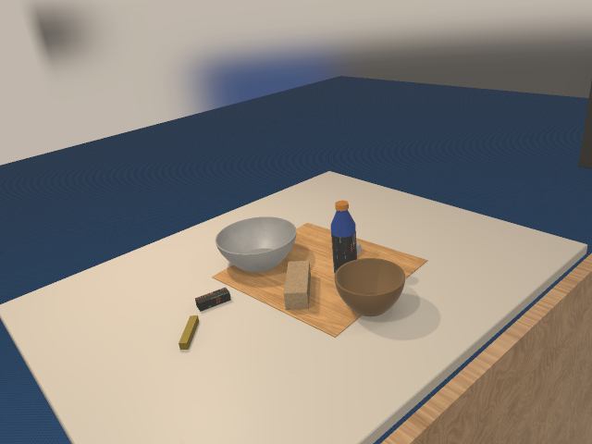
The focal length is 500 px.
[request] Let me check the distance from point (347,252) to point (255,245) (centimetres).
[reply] 29.4 cm
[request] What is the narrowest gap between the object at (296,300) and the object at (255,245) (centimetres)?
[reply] 2.6 cm
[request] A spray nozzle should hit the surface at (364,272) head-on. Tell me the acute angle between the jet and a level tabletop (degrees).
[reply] 20°
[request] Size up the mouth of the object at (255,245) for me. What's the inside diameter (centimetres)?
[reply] 19.7 cm
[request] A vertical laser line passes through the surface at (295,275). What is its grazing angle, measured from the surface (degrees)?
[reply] 90°
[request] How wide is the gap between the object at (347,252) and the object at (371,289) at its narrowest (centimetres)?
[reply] 5.2 cm
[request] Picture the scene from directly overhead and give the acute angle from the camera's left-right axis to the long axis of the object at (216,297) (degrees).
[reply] 29°
